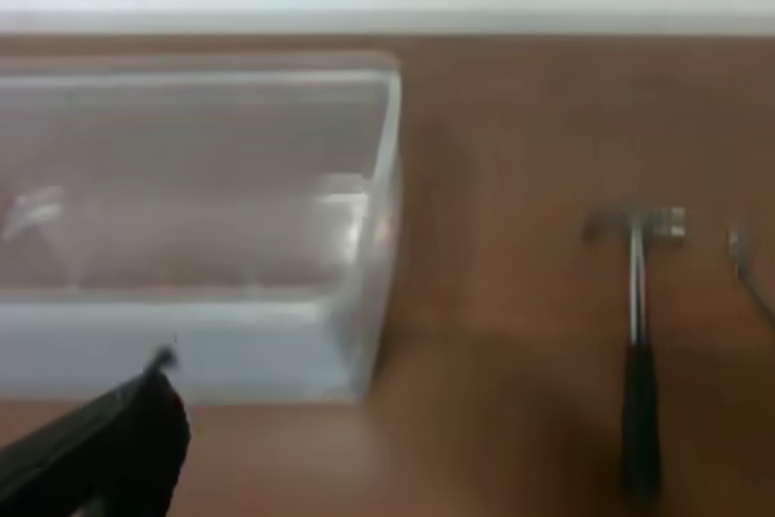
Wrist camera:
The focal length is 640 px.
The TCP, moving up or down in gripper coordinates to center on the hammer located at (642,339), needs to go 6.1 inches down.
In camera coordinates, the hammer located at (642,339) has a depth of 14.2 inches.
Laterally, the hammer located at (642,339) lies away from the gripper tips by 3.5 inches right.
